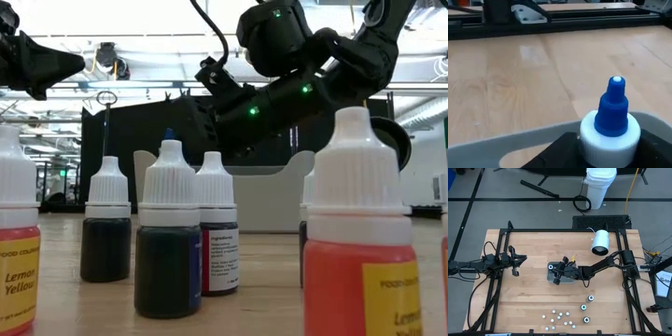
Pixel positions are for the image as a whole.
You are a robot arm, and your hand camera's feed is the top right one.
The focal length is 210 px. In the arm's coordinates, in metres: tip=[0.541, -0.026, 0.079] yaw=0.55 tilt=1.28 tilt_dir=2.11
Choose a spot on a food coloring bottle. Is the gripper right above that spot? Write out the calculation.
Food coloring bottle: pixel (609, 123)
Where the gripper would land: (606, 136)
Error right in the picture ~ -0.001 m
Error up in the picture ~ -0.010 m (measured in the arm's xy plane; from this camera angle, the point appears above the landing spot)
Picture right, in the arm's axes = (cos(yaw), sin(yaw)) = (cos(0.55), sin(0.55)) = (0.853, 0.523)
Picture up, in the arm's axes = (-sin(yaw), cos(yaw)) = (-0.523, 0.853)
Move = error right * picture right + error up * picture up = -0.001 * (0.853, 0.523) + (-0.010) * (-0.523, 0.853) = (0.004, -0.009) m
Target = tip + move = (0.541, -0.026) + (0.004, -0.009) = (0.545, -0.035) m
Length of the move = sqrt(0.004**2 + (-0.009)**2) = 0.010 m
Lined up (within 0.02 m)? 0.010 < 0.02, so yes
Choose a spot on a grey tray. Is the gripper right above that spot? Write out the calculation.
Grey tray: pixel (473, 148)
Where the gripper would land: (606, 136)
Error right in the picture ~ -0.068 m
Error up in the picture ~ -0.004 m
Picture right, in the arm's axes = (cos(yaw), sin(yaw)) = (cos(0.55), sin(0.55)) = (0.853, 0.523)
Picture up, in the arm's axes = (-sin(yaw), cos(yaw)) = (-0.523, 0.853)
Move = error right * picture right + error up * picture up = -0.068 * (0.853, 0.523) + (-0.004) * (-0.523, 0.853) = (-0.056, -0.039) m
Target = tip + move = (0.541, -0.026) + (-0.056, -0.039) = (0.485, -0.065) m
Length of the move = sqrt((-0.056)**2 + (-0.039)**2) = 0.068 m
Lined up (within 0.02 m)? 0.068 >= 0.02, so no
